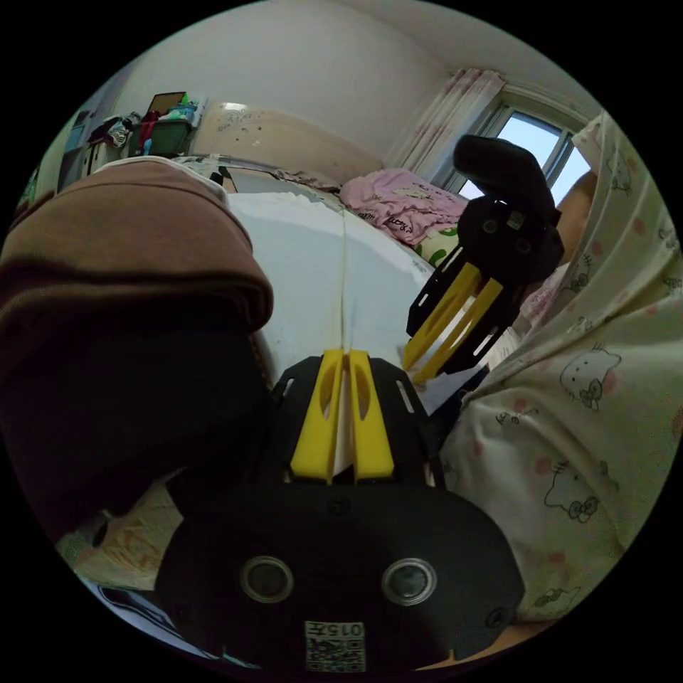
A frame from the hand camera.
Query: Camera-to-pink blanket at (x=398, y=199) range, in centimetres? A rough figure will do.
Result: 121 centimetres
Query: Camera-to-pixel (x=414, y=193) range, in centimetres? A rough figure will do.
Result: 128 centimetres
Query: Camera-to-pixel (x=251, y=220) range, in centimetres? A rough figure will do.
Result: 39 centimetres
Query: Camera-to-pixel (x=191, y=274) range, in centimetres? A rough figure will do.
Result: 8 centimetres
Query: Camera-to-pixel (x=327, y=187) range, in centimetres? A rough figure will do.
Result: 172 centimetres
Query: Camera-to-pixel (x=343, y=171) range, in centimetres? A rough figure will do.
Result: 216 centimetres
